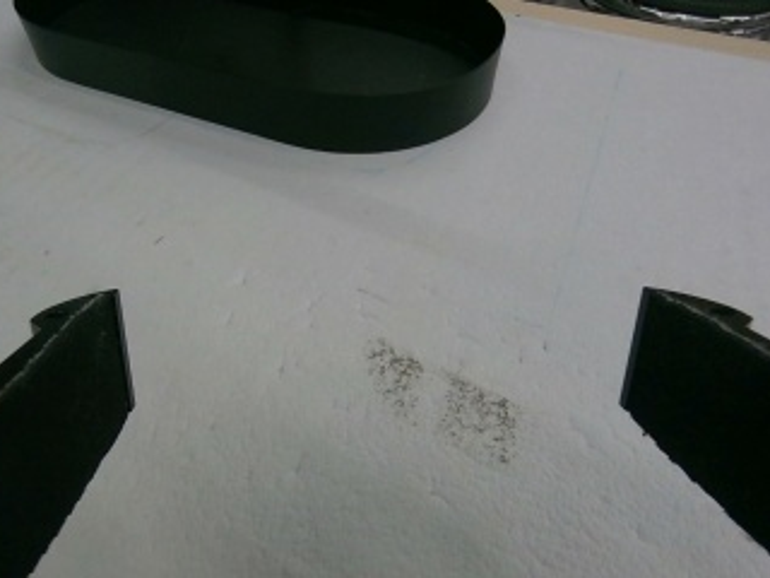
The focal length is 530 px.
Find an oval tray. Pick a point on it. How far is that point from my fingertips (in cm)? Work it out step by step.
Where the fingertips would meet: at (361, 318), depth ~ 11.2 cm
Oval tray: at (292, 73), depth ~ 29.6 cm
Ahead = object depth - fingertip depth = 29.6 - 11.2 = 18.4 cm
Right of the fingertips ~ -2.4 cm
Down from the fingertips ~ -12.8 cm
Total distance = sqrt(ahead**2 + right**2 + down**2) = sqrt(18.4**2 + (-2.4)**2 + (-12.8)**2) = 22.5 cm
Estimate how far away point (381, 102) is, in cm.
22.6
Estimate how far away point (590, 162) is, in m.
0.24
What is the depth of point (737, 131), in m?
0.25
